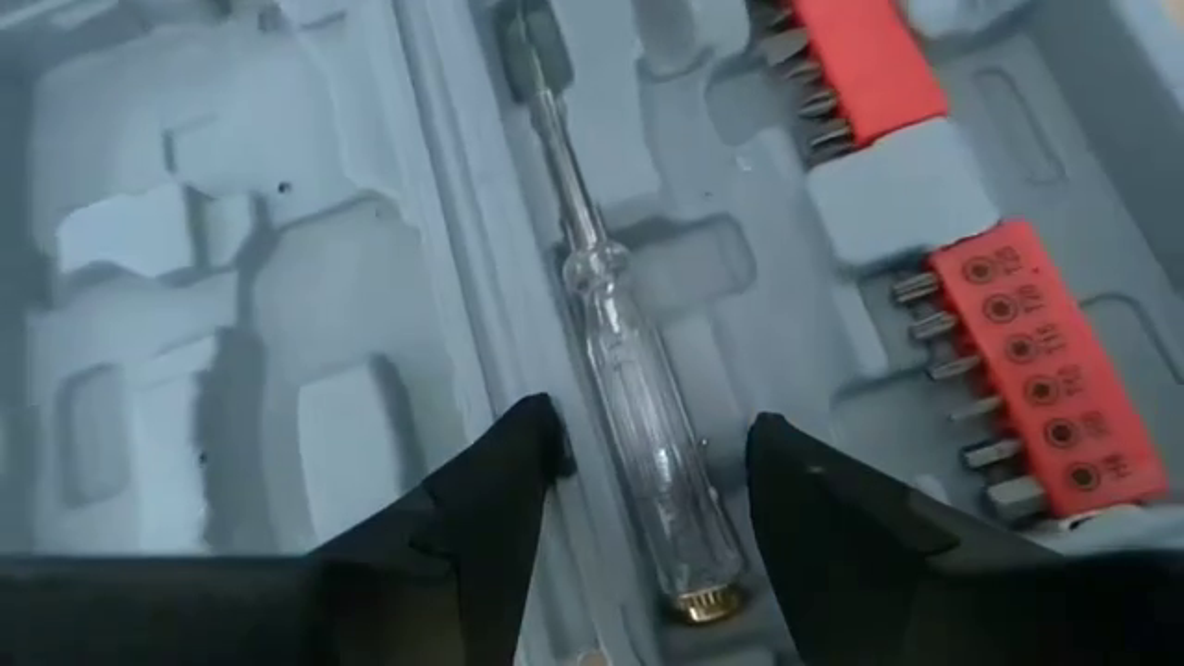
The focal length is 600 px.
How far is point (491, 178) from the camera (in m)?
0.12
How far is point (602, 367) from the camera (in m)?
0.11
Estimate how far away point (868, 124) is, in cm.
11.4
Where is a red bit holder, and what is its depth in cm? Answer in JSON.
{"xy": [1025, 332], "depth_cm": 10.2}
